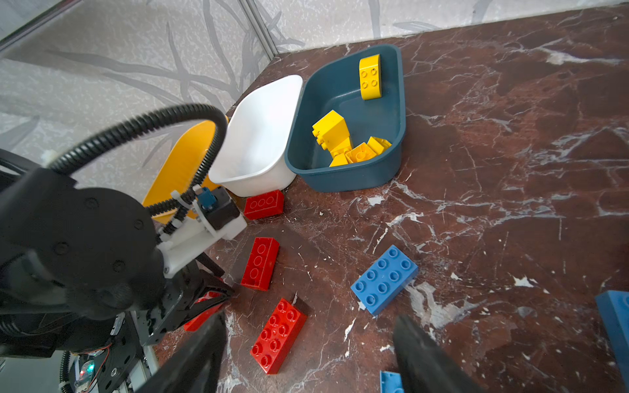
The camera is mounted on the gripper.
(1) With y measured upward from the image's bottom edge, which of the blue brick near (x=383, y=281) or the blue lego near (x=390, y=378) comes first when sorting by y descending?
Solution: The blue brick.
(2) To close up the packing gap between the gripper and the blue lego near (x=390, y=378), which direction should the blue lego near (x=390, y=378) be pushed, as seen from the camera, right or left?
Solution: Left.
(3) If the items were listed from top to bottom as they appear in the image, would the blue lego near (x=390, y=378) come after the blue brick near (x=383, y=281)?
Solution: Yes.
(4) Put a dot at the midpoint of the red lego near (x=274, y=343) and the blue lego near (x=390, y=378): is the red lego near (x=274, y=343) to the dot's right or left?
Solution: Left.
